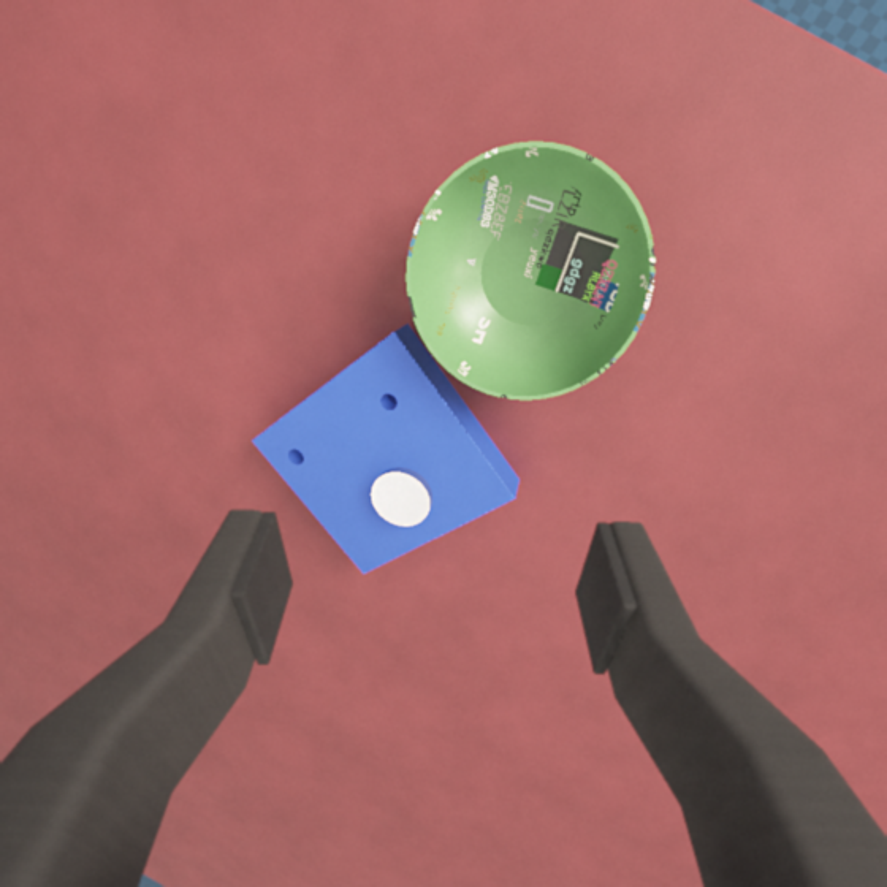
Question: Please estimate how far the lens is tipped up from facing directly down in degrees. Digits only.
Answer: 28

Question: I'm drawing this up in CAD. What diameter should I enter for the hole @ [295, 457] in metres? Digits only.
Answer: 0.011

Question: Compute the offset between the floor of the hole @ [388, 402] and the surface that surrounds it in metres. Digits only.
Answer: 0.011

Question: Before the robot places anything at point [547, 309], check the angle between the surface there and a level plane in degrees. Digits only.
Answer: 0

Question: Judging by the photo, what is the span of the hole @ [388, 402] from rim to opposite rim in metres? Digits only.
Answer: 0.010

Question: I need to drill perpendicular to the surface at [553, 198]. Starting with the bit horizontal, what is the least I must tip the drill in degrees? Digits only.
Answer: 55

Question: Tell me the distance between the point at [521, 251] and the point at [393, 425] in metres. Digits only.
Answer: 0.114

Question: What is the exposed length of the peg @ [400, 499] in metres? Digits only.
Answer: 0.007

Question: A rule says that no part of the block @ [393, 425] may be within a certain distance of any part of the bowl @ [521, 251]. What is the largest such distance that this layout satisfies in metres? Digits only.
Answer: 0.020

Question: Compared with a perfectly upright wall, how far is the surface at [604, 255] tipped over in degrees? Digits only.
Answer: 54

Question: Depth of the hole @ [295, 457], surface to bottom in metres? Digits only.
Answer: 0.012

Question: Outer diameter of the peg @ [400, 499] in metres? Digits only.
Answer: 0.036

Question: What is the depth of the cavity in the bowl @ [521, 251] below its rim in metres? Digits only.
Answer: 0.039

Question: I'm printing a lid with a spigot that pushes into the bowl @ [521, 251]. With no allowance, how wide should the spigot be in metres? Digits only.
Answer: 0.103

